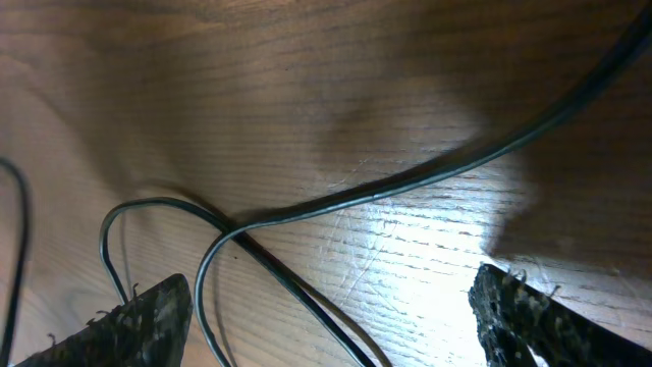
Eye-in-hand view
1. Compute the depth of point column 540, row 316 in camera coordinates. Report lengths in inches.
around 2.7 in
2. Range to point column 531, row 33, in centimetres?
around 8.4 cm
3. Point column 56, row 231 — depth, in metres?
around 0.289 m
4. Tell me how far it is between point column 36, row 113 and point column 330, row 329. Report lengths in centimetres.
around 26.4 cm
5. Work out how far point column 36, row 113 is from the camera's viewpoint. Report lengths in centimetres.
around 24.3 cm
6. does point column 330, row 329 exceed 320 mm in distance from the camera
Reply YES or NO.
NO
